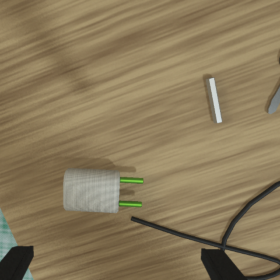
> Would you say the plug is less than 4.5 cm from the gripper's fingertips? (yes/no)
No.
